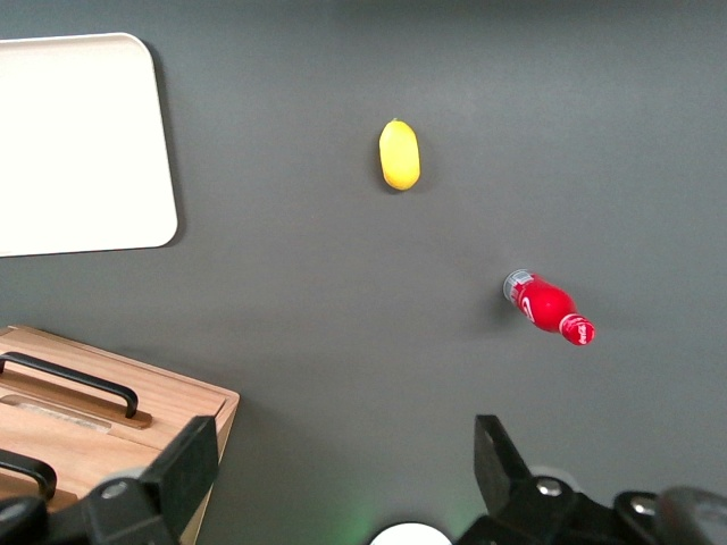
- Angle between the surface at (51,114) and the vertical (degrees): 90°
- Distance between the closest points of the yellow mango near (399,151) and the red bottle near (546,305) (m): 0.180 meters
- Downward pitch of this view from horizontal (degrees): 78°
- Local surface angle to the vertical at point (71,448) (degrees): 2°
